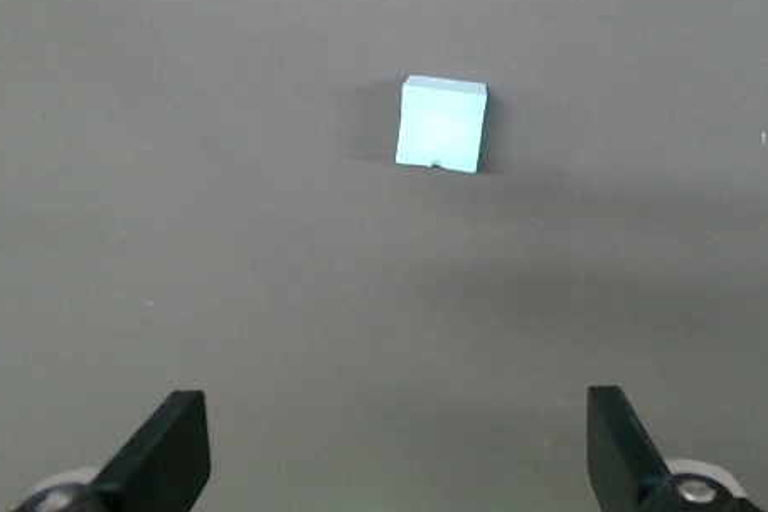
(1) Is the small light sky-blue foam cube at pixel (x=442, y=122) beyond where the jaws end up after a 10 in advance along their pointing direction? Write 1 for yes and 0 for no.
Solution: 1
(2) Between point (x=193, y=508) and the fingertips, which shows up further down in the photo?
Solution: point (x=193, y=508)
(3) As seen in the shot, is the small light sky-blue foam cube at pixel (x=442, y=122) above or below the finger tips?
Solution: above
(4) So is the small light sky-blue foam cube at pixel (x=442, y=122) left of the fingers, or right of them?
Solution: right
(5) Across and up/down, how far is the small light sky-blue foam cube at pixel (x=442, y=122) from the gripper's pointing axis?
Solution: 0.4 in to the right; 3.1 in up
